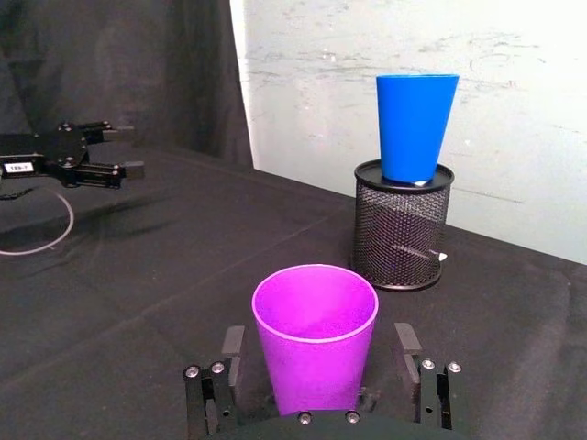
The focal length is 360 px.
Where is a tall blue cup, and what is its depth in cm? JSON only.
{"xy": [415, 103], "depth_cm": 26.5}
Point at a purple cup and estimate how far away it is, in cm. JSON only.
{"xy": [315, 311], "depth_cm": 22.2}
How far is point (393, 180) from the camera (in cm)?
30.3
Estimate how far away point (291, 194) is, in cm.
54.9
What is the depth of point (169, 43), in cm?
84.0
